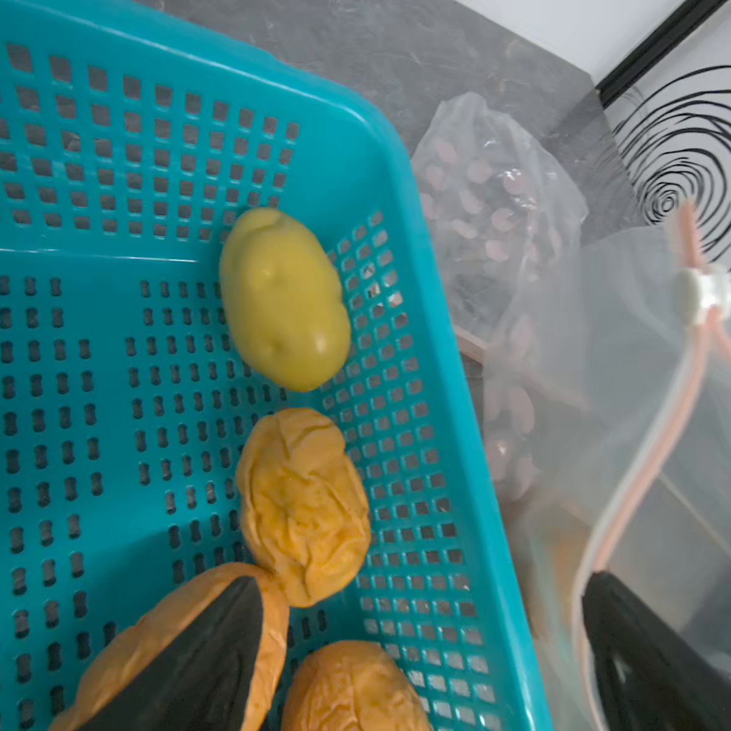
After a 0.2 metres push forward along its pointing axis, is the end effector still shy of the teal basket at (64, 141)? -> No.
left/right + up/down from the tool axis to the teal basket
Measure in meters. Roughly is fine. -> Left by 0.14 metres and up by 0.09 metres.
